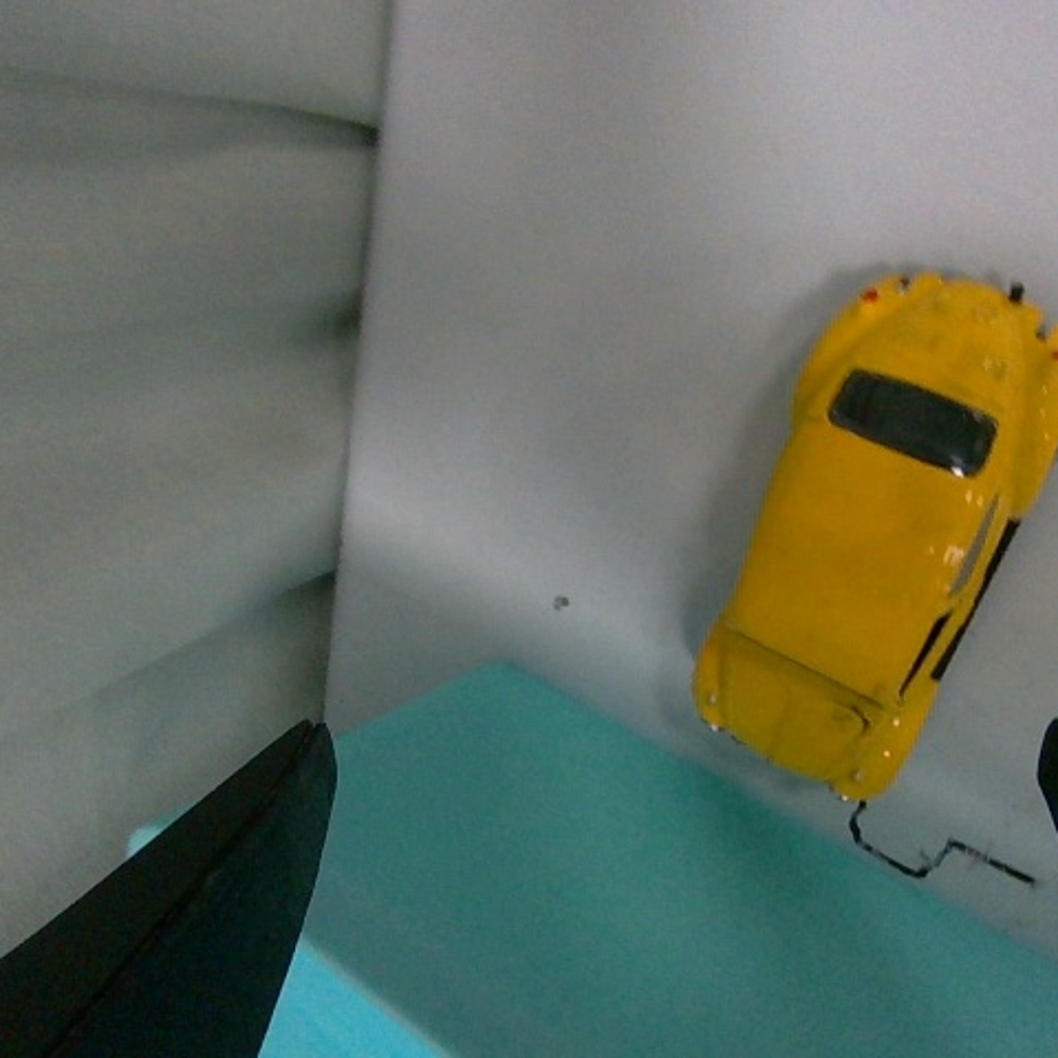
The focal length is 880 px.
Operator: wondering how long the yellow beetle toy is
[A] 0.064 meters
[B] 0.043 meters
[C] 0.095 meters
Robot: C
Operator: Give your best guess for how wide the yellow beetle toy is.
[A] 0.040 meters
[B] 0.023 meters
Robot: A
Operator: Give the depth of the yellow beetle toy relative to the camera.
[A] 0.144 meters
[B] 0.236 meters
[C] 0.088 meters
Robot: A
